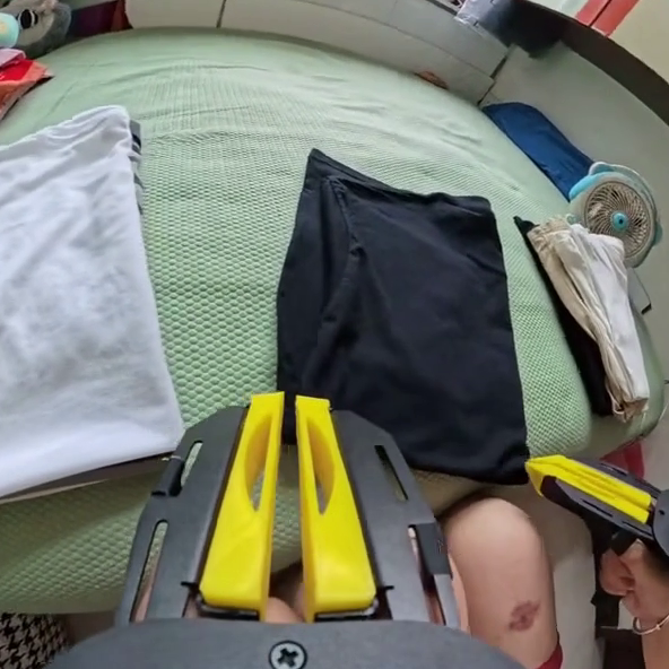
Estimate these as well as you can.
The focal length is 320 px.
Prompt: At what distance from the camera does the surface at x=60, y=402 appear? A rough figure will do.
Response: 159 millimeters

Prompt: So how far away from us is the surface at x=38, y=549 in this picture? A rough figure will do.
Response: 129 millimeters

Prompt: Depth comparison between the surface at x=150, y=349 and the surface at x=246, y=387: which is farther?
Response: The surface at x=246, y=387

Prompt: The surface at x=78, y=199 is how far from the camera? A rough figure will do.
Response: 211 millimeters

Prompt: At what distance from the camera does the surface at x=87, y=433 appear? A rough figure will do.
Response: 160 millimeters

Prompt: Please estimate how far the surface at x=60, y=402 lies from the surface at x=87, y=433. A rough figure will do.
Response: 30 millimeters

